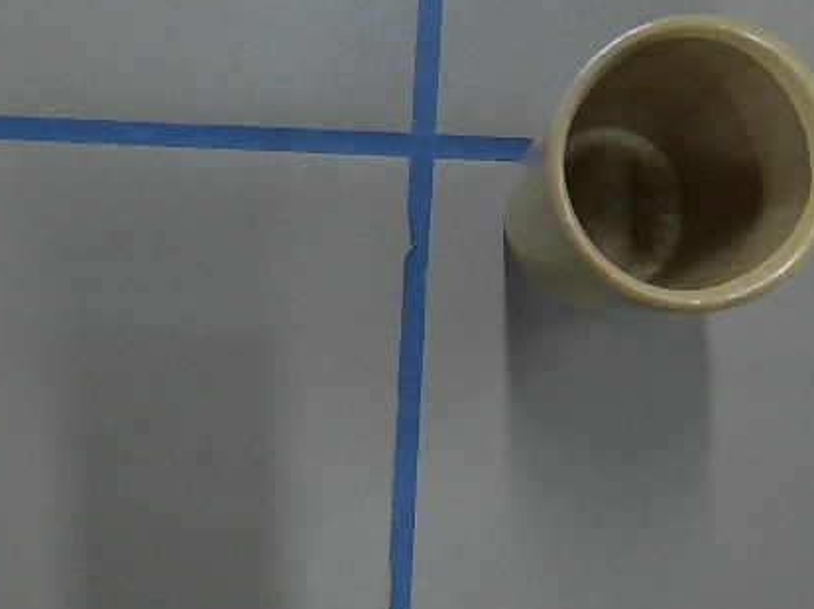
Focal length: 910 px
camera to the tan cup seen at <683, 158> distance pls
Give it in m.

~0.365 meters.

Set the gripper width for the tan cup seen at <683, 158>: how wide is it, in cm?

~8.2 centimeters.

